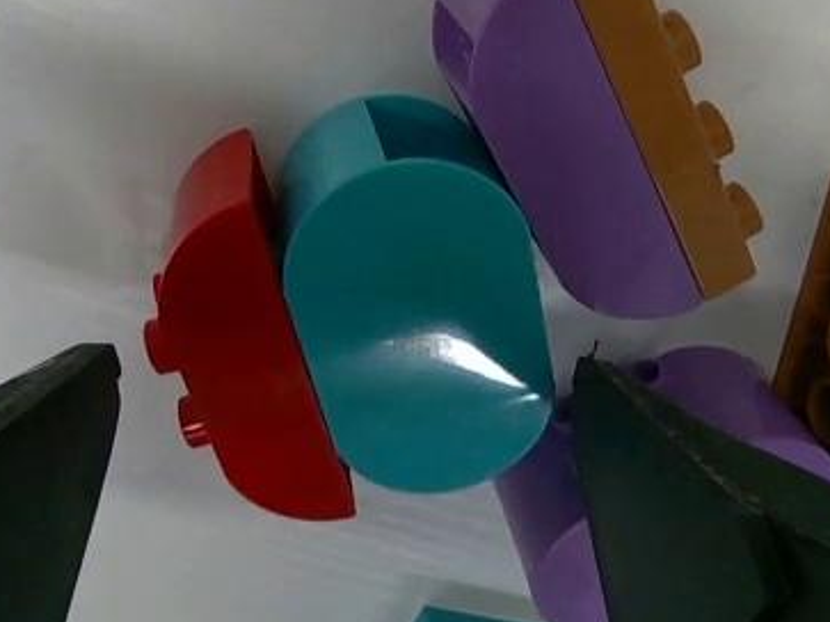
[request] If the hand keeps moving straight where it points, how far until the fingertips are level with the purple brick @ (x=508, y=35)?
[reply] 0.019 meters along the approach axis.
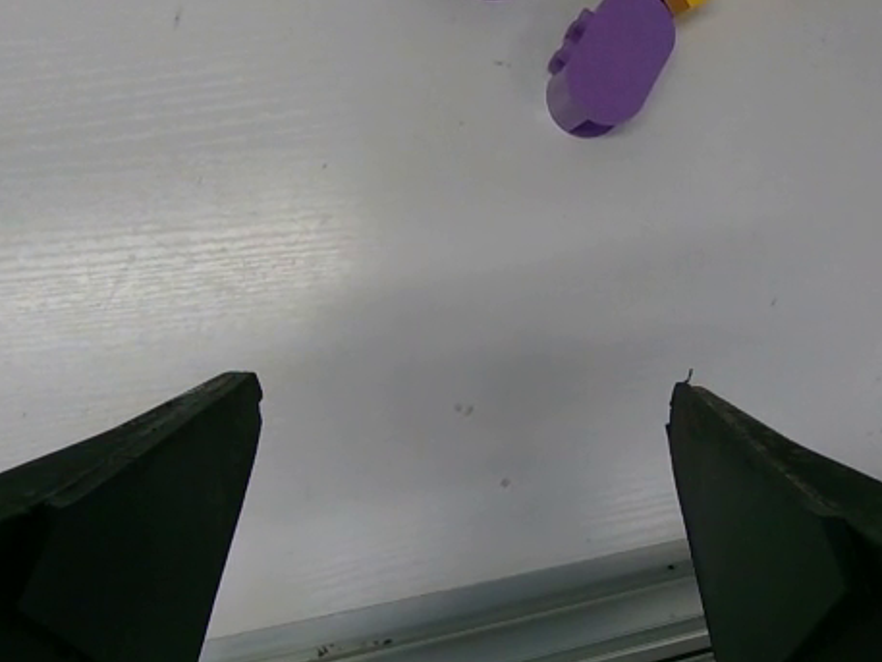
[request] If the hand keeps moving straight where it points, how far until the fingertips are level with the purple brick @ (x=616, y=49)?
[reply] 0.215 meters along the approach axis.
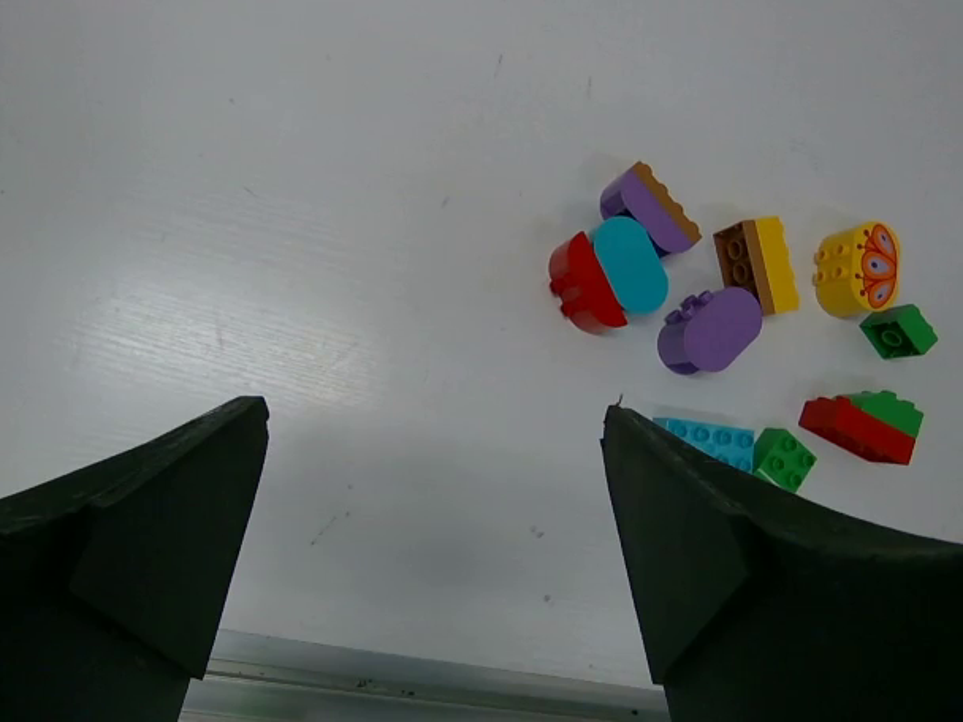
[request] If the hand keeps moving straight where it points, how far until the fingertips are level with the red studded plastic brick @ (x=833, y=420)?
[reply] 0.138 meters along the approach axis.
